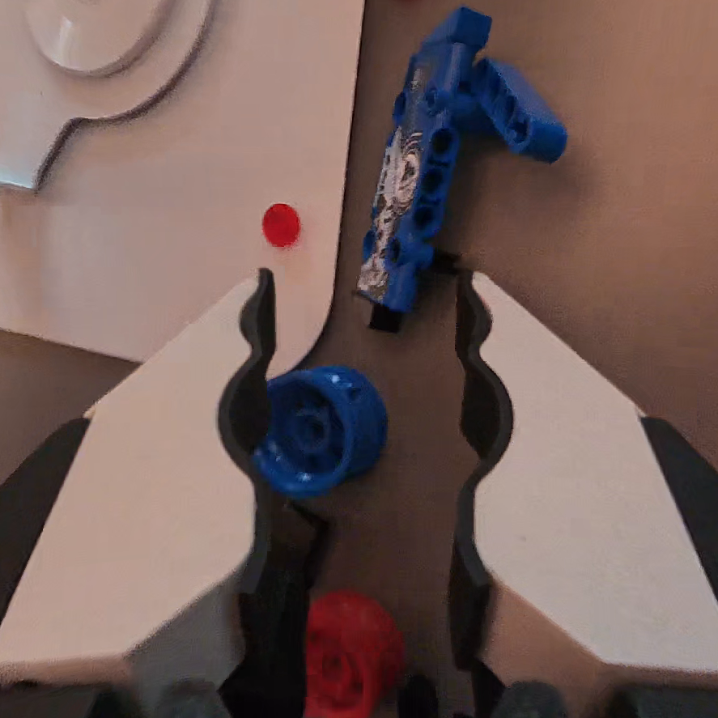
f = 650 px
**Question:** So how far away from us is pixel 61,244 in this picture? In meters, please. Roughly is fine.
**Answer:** 0.21

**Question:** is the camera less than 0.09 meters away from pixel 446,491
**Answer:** No

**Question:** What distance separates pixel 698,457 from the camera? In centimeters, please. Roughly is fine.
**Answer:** 9

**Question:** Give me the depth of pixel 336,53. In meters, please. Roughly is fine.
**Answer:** 0.16

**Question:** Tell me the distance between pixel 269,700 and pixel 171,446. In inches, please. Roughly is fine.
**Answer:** 5

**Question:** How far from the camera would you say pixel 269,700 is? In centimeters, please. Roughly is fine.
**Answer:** 17

